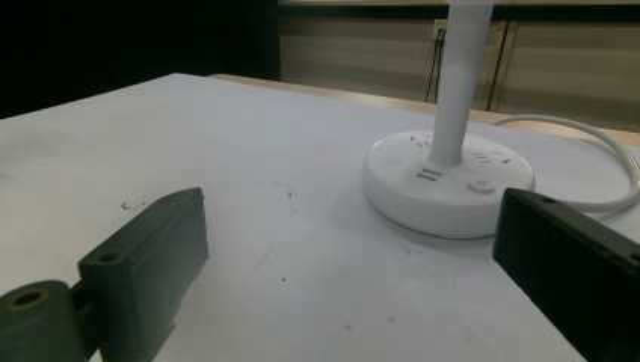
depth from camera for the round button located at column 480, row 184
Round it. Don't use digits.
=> twenty centimetres
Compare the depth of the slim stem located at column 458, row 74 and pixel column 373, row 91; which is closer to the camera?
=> the slim stem located at column 458, row 74
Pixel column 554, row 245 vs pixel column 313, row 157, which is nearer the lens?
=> pixel column 554, row 245
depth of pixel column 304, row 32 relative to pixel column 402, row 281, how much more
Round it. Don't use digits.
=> one hundred forty-one centimetres
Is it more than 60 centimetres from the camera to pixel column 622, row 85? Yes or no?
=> yes
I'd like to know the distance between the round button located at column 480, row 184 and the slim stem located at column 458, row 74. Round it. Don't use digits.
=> seven centimetres
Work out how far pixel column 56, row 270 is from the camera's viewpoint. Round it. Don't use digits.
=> twenty centimetres
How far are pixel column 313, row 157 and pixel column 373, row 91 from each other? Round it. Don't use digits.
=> one hundred thirty-four centimetres
